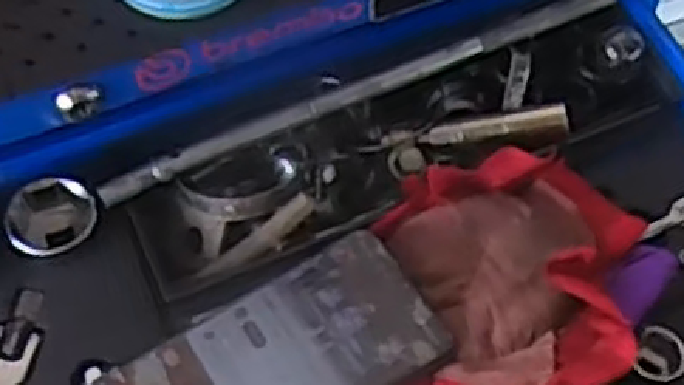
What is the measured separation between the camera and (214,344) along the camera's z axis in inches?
18.35

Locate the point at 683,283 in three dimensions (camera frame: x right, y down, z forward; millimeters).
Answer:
(157, 42, 494)

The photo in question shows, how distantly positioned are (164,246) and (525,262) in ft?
0.550

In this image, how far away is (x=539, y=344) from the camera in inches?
17.93

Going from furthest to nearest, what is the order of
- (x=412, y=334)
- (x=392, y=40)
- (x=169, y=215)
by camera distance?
(x=392, y=40) → (x=169, y=215) → (x=412, y=334)

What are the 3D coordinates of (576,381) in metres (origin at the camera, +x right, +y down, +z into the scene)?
(0.095, 0.076, 0.435)

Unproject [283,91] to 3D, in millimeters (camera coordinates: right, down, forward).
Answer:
(-30, -52, 567)

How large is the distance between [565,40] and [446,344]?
193 millimetres

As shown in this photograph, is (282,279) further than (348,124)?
No

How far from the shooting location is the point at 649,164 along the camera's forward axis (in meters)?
0.539

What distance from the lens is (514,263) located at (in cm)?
48.7

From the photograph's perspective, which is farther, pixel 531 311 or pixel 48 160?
pixel 48 160

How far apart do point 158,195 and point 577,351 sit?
209 mm

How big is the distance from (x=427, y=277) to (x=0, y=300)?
0.629ft

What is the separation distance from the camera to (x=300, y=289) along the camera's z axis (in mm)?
476

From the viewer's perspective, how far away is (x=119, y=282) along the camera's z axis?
49.6 centimetres

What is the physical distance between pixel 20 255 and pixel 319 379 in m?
0.152

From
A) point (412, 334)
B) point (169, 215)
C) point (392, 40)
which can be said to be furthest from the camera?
point (392, 40)

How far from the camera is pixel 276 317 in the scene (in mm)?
470

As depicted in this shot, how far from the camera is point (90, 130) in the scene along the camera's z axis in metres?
0.538

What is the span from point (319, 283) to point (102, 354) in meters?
0.101

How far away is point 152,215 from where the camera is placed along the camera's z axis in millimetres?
513
